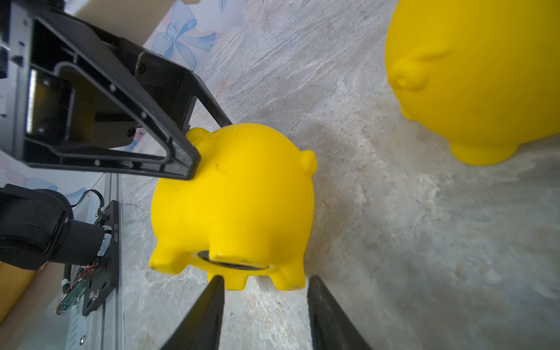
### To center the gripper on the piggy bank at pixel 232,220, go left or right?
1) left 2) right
1) left

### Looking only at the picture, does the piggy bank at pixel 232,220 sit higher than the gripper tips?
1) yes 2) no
1) yes

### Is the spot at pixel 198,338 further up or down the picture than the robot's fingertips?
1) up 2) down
2) down

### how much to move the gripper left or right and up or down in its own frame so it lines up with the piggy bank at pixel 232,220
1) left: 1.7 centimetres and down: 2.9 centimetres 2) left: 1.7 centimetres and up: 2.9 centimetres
2) left: 1.7 centimetres and up: 2.9 centimetres

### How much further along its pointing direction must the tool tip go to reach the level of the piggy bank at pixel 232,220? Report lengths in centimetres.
1.1 centimetres

